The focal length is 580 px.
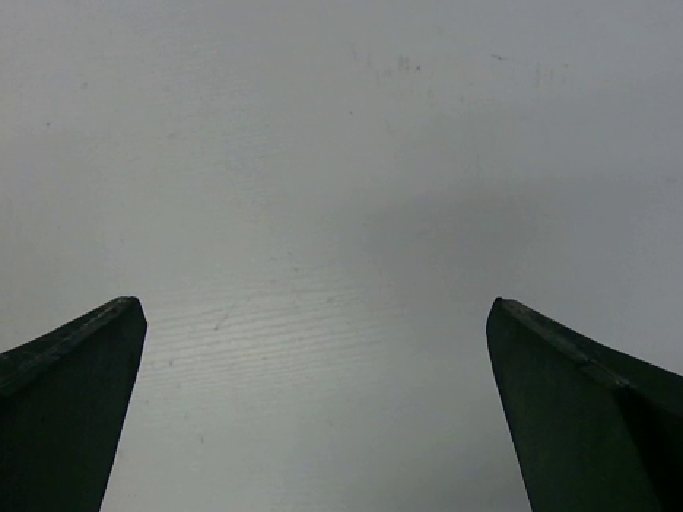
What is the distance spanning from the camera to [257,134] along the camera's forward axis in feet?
1.299

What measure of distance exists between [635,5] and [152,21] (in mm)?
351

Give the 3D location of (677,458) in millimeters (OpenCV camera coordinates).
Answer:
(40, 24, 71)

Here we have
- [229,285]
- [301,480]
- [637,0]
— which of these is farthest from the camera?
[637,0]

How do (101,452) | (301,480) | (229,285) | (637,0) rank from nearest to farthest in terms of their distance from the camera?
(101,452) < (301,480) < (229,285) < (637,0)

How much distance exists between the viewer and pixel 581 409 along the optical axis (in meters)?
0.097

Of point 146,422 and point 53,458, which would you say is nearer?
point 53,458

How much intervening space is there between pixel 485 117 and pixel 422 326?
0.147 meters

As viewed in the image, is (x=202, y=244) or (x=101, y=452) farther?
(x=202, y=244)

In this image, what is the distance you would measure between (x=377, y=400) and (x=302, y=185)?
14.6 cm

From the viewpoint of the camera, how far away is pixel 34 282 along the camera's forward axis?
38.1 centimetres

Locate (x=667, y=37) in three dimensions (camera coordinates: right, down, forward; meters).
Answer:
(0.223, -0.150, 0.394)

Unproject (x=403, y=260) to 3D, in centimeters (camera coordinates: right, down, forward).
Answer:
(3.9, 0.2, 37.0)

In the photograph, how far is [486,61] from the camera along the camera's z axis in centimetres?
39.8

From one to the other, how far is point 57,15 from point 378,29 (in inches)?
9.95

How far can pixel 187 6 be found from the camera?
0.425 metres

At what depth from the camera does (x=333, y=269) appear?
0.371 metres

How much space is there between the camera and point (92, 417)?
11.7cm

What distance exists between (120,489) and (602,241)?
1.093ft

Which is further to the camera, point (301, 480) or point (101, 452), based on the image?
point (301, 480)

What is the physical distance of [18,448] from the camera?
0.090m

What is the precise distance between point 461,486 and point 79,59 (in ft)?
1.304

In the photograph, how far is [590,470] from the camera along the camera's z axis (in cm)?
9.4
